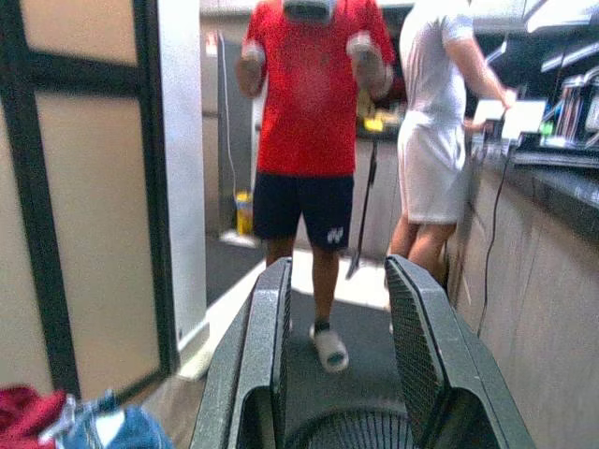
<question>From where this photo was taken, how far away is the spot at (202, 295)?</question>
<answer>141.7 centimetres</answer>
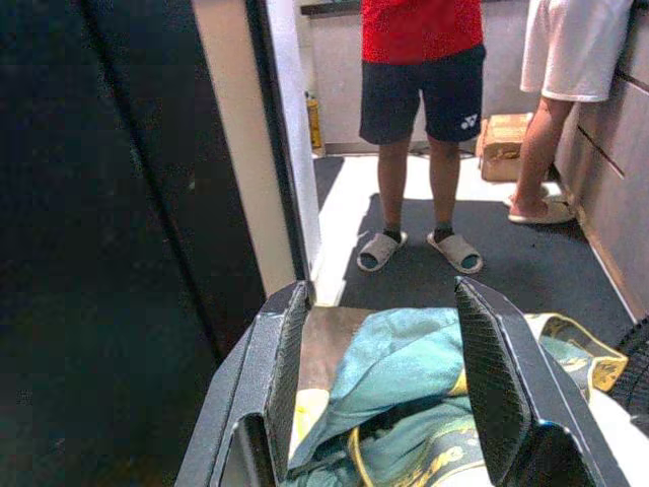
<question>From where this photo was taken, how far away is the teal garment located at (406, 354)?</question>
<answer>27.5 centimetres</answer>
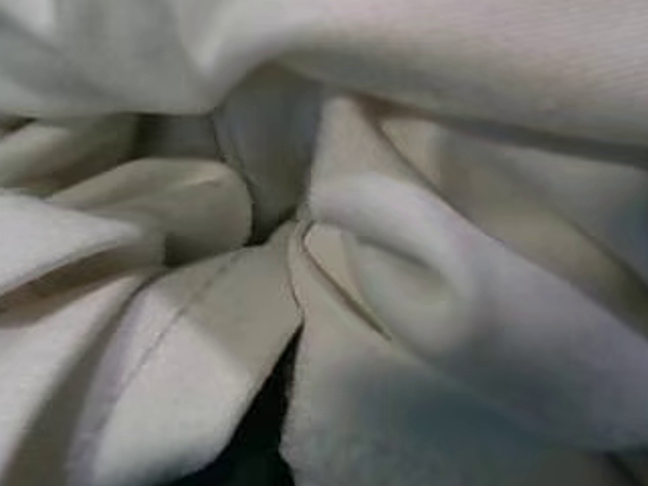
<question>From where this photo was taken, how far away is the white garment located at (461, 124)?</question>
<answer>5.9 centimetres</answer>
